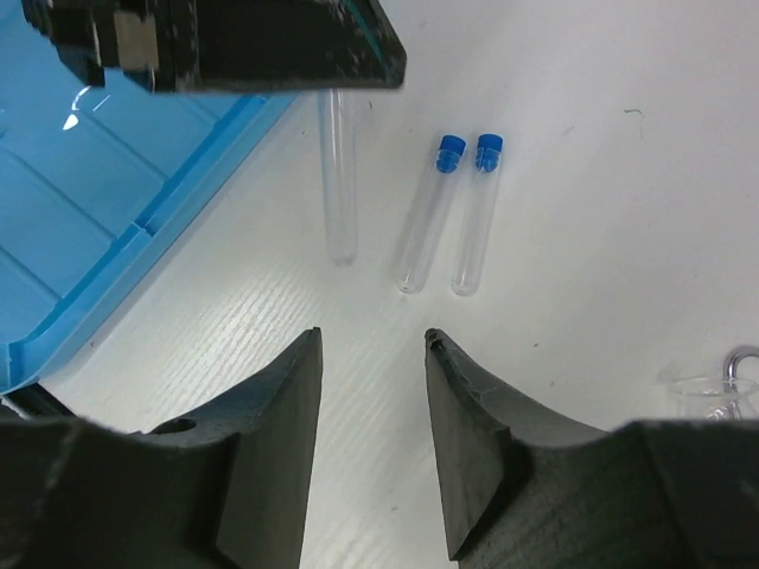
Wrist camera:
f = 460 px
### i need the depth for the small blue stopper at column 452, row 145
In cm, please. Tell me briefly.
Maybe 23.6 cm.

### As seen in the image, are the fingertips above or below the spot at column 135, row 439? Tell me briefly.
In the image, the fingertips are above the spot at column 135, row 439.

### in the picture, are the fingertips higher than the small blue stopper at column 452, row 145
No.

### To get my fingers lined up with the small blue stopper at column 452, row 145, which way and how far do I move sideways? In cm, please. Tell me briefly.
Something like 4.0 cm right.

